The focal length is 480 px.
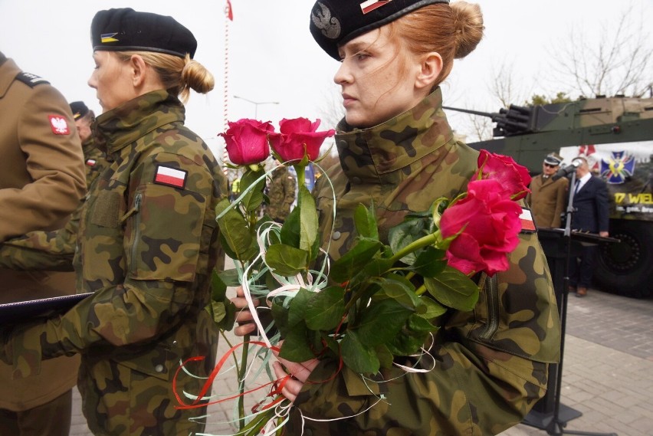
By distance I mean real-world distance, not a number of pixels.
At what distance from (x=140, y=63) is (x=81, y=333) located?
109 centimetres

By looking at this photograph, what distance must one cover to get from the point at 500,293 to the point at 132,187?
136cm

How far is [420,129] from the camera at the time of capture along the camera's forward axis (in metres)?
1.33

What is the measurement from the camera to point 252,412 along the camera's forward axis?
1197mm

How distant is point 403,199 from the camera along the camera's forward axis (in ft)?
4.33

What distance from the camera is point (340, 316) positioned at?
928mm

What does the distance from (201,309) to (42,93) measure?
4.30 feet

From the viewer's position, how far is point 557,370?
3.56 meters

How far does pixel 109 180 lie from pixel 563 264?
317cm

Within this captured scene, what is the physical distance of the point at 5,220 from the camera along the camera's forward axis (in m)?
2.04

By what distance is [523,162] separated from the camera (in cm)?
1034

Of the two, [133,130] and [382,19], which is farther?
[133,130]

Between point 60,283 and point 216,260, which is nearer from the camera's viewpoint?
point 216,260

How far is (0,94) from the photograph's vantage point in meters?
2.22

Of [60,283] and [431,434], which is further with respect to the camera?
[60,283]

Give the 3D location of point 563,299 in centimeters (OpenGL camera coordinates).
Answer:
(173, -59, -350)

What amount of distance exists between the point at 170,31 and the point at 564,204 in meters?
7.65

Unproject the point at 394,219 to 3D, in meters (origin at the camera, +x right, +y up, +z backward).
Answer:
(0.18, 0.00, -1.30)

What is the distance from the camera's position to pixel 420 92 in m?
1.36

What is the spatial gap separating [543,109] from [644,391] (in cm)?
737

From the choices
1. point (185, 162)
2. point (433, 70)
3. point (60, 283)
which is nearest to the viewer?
point (433, 70)

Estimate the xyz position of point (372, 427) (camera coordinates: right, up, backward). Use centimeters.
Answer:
(11, -48, -109)

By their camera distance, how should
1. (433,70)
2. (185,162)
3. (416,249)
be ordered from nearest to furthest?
(416,249) < (433,70) < (185,162)
